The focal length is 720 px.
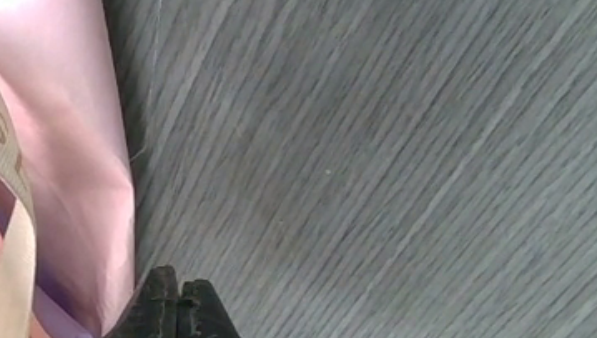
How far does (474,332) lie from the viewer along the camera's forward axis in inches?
6.99

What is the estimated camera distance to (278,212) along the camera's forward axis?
0.18 meters

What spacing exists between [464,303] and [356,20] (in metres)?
0.07

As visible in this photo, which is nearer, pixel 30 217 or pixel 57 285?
pixel 30 217

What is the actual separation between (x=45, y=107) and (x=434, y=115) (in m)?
0.09

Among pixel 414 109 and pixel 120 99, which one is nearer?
pixel 414 109

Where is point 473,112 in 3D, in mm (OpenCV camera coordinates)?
(36, -12, 160)

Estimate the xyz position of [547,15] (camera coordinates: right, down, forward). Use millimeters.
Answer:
(47, -29, 149)

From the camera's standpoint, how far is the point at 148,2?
176 mm

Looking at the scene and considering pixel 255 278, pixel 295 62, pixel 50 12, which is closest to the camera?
pixel 50 12

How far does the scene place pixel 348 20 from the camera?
16.2 cm

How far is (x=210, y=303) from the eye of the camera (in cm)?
12.4

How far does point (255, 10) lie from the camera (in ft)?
0.55

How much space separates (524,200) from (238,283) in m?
0.08

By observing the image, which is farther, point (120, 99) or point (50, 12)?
point (120, 99)

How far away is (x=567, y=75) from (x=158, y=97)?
0.310 ft

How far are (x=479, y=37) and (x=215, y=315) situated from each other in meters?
0.08

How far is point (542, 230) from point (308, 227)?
54 millimetres

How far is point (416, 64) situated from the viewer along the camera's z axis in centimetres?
16.1

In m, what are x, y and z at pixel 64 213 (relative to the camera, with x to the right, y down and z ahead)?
(-0.059, 0.011, 0.174)

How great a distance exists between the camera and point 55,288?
0.600ft

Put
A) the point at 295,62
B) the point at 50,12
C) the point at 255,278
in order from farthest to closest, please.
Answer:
the point at 255,278, the point at 295,62, the point at 50,12

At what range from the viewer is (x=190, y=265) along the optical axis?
0.20 meters
